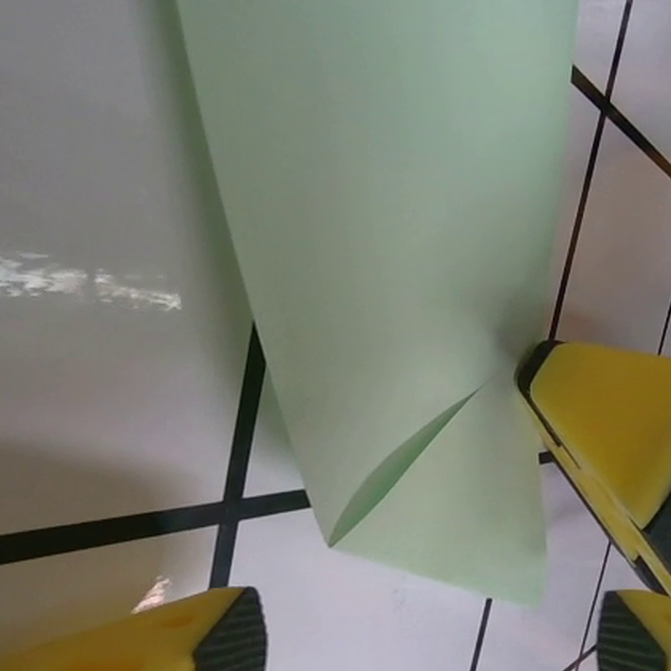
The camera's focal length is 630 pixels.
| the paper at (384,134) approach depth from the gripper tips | 0.05 m |
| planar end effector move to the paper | 0.01 m left, then 0.06 m up |
